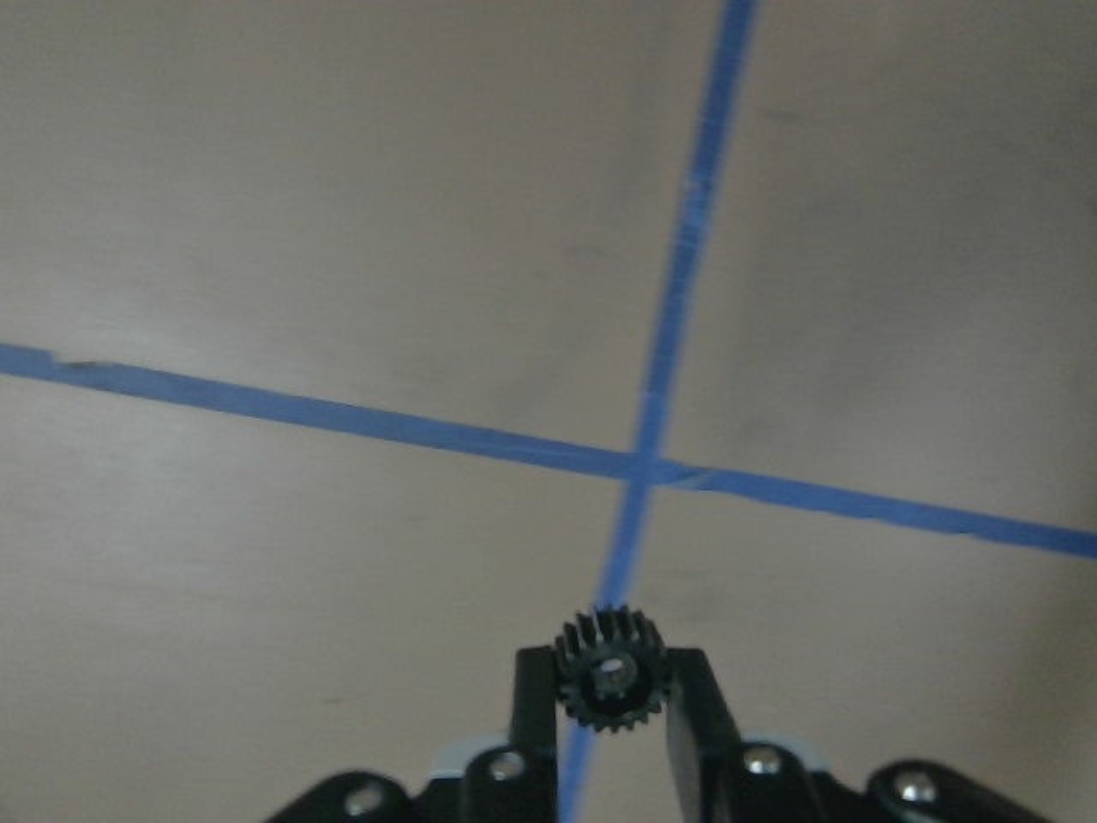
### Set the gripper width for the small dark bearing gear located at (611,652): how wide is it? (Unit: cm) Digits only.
2.0

